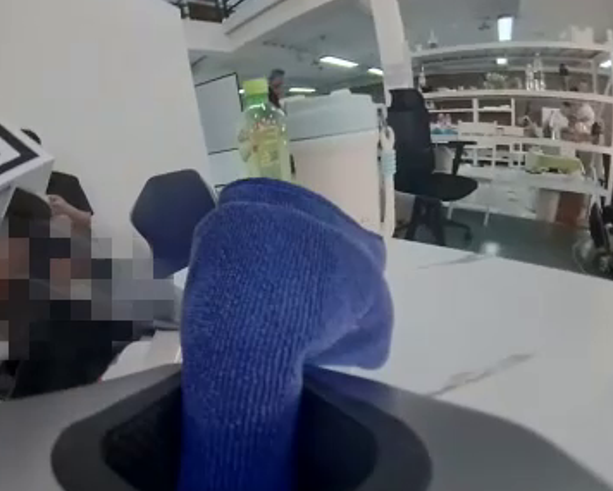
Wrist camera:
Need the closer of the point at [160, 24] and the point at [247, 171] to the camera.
The point at [247, 171]
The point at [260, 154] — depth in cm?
Approx. 29.2 cm
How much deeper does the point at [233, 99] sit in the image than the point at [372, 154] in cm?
Approx. 228.3 cm
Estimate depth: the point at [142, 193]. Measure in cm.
Approx. 106.7 cm
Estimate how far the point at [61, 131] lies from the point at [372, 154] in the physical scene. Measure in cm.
Approx. 162.6 cm
